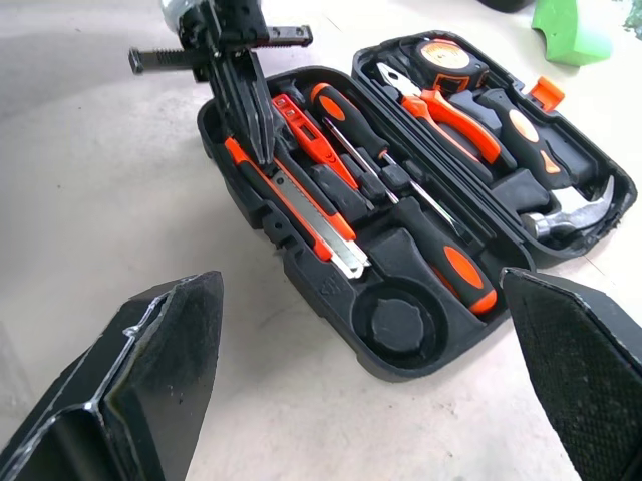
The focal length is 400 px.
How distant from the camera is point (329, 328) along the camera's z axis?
0.807 feet

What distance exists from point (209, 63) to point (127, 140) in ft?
0.31

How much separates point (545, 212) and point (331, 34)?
0.27m

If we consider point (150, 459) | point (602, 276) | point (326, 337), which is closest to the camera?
point (150, 459)

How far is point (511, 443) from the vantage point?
0.23m

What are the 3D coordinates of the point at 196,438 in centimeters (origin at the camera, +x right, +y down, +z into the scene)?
(-2.3, 3.9, 7.7)

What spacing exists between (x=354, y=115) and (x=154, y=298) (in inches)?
10.74

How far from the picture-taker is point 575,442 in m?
0.07

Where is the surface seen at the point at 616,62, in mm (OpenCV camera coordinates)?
(351, -209, 453)

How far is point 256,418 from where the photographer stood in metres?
0.21

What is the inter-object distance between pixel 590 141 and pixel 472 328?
224 mm

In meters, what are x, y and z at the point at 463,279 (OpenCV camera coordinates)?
(0.095, 0.024, 0.251)

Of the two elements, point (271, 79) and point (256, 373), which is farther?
point (271, 79)

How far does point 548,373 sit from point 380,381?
0.16m

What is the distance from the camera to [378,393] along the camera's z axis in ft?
0.75

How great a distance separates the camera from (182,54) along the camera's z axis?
244 mm

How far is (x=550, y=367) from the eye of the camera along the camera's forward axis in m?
0.08

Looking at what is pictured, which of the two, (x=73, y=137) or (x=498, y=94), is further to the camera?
(x=498, y=94)

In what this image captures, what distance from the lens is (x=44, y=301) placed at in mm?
232

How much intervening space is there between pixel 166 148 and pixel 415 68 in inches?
9.03

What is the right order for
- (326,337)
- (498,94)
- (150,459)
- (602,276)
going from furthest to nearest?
1. (498,94)
2. (602,276)
3. (326,337)
4. (150,459)

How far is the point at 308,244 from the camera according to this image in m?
0.25

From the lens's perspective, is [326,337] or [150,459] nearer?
[150,459]
